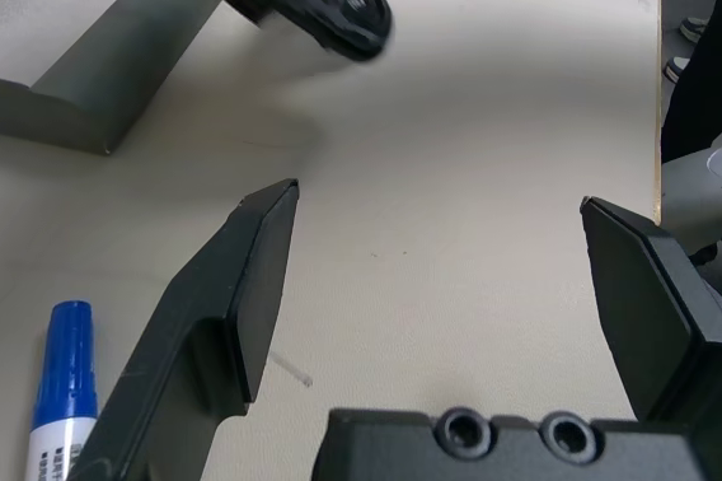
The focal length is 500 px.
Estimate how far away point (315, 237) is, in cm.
18.2
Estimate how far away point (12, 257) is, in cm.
15.9
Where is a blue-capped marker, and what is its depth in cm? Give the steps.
Location: (59, 382)
Edges: (38, 389), (97, 398)
Apparent size = √((97 − 38)² + (398 − 389)²) = 60 px
Physical size ≈ 1.4 cm
Depth = focal length × physical size / apparent size = 500 × 1.4 / 60 = 11.7 cm
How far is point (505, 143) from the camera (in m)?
0.229
